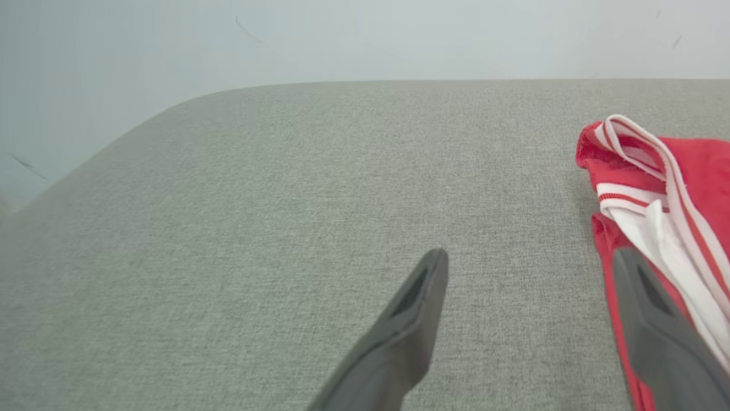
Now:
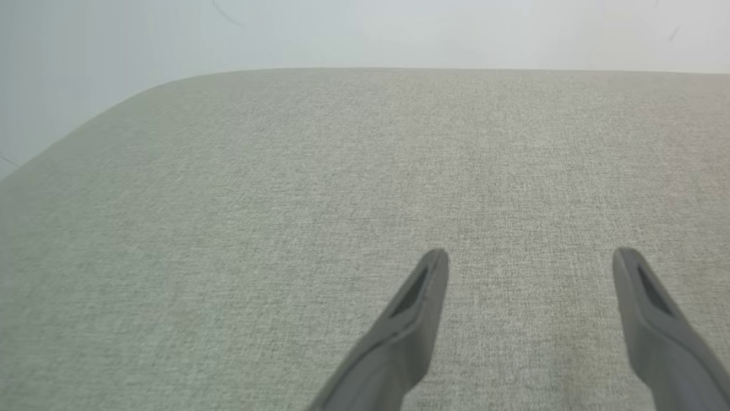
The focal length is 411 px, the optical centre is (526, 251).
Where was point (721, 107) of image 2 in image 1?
[722, 110]
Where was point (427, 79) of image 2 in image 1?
[442, 89]
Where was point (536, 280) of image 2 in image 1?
[550, 269]
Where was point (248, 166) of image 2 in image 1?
[281, 172]
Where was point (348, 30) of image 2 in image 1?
[364, 45]
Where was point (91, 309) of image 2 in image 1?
[145, 300]
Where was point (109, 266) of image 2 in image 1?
[159, 262]
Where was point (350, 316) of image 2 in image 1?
[381, 303]
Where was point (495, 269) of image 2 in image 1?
[512, 260]
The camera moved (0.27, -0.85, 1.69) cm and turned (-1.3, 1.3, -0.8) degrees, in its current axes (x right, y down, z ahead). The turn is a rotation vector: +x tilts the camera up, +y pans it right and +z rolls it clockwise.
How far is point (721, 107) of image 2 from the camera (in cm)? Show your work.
Match in image 1: (722, 110)
Lens distortion: small
Corrected for the turn = (722, 110) rotated by (1.3, -1.3, 0.8) degrees = (714, 104)
Parallax in x = 714 − 721 = -7 px, too small to triangulate
Depth by eye ≈ 32.1 cm
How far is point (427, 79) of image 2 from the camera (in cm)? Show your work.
Match in image 1: (442, 89)
Lens distortion: small
Corrected for the turn = (442, 89) rotated by (1.3, -1.3, 0.8) degrees = (434, 76)
Parallax in x = 434 − 427 = 7 px, too small to triangulate
Depth by eye ≈ 35.4 cm
